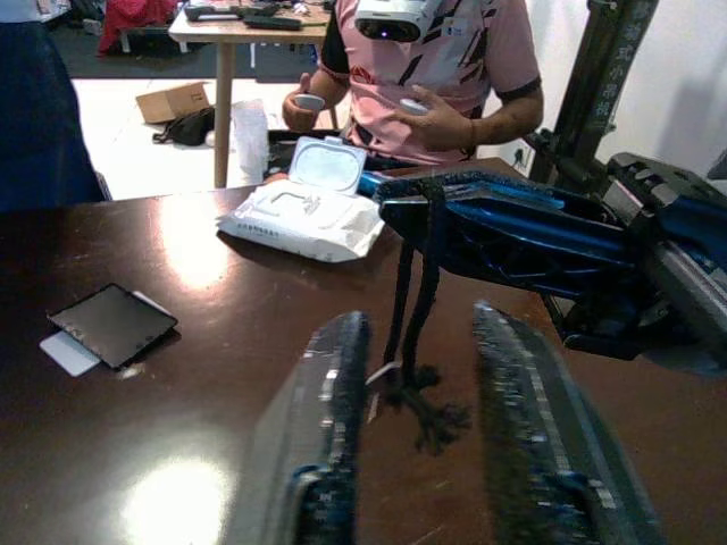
the point at <703, 248> range from camera	14 centimeters
sensor-to-point at <299, 18> distance	117 centimeters
the point at <523, 276> depth estimate	15 centimeters
which nearer the point at <316, 21> vs the point at <275, 215>	The point at <275, 215>
Euclidean distance the point at <703, 248> to the point at <67, 270>	44 centimeters
distance camera to the point at <336, 408>	7 centimeters
